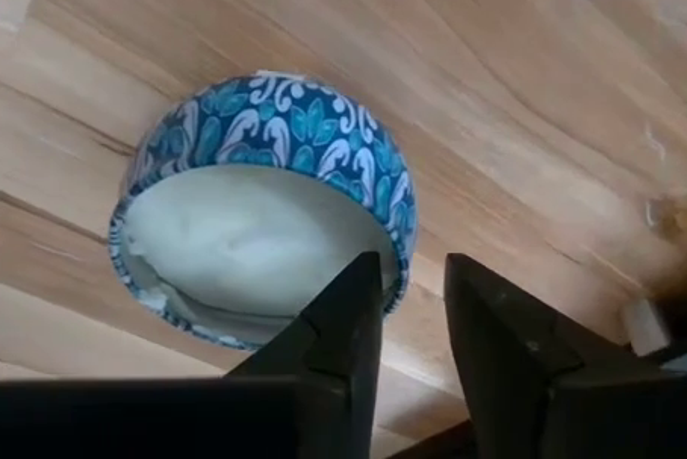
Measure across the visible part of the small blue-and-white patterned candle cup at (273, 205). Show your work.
Actual size ≈ 6.6 cm
Edges: (109, 250), (407, 169)
Size in pixels = √((407 - 109)² + (250 - 169)²) = 309 px
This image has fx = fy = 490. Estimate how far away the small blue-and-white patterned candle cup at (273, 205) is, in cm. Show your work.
Depth = focal length · actual size / size in pixels = 490 · 6.6 / 309 = 10.5 cm
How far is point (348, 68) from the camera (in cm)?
11.9
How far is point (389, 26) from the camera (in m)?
0.112
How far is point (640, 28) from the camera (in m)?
0.113
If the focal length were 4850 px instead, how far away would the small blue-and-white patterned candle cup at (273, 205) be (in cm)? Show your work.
Depth = focal length · actual size / size in pixels = 4850 · 6.6 / 309 = 103.6 cm
